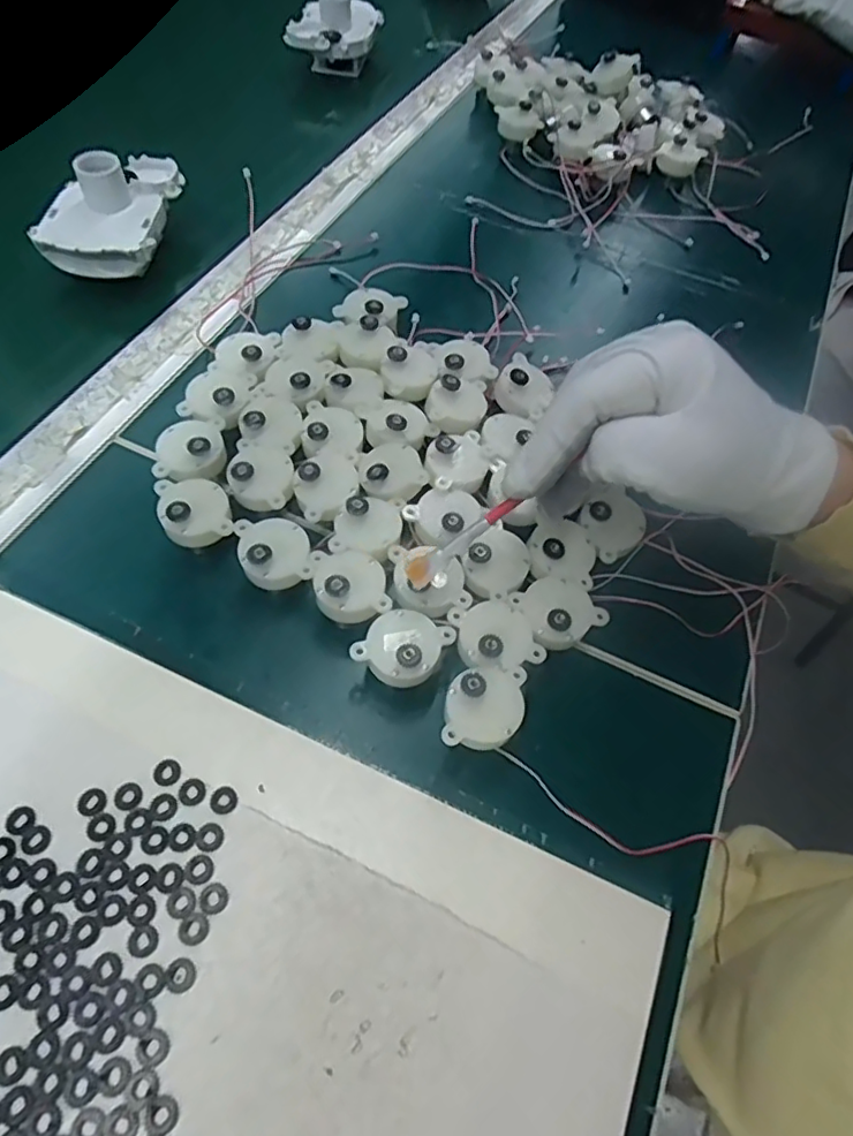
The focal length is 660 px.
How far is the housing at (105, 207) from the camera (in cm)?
42.2
